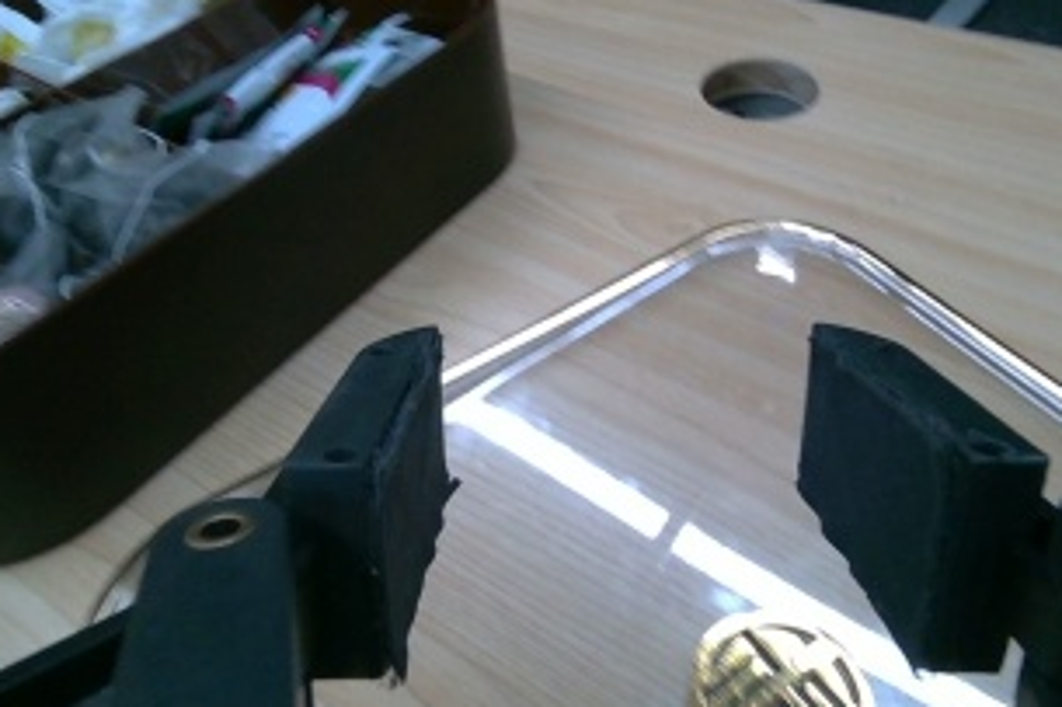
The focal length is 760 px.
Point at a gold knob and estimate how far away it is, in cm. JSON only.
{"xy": [785, 680], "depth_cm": 14.3}
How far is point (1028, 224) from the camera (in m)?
0.257
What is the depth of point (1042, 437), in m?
0.203
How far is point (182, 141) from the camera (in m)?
0.256
